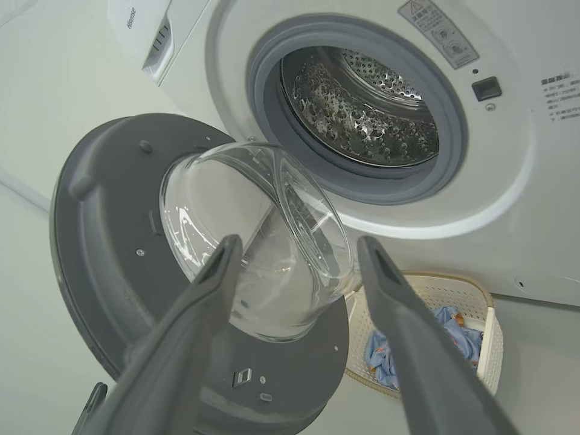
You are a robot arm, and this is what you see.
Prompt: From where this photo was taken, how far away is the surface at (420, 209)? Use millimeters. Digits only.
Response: 479

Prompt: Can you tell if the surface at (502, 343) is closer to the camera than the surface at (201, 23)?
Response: no

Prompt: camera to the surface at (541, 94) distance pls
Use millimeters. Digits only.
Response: 242

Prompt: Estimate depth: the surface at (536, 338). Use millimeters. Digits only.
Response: 497

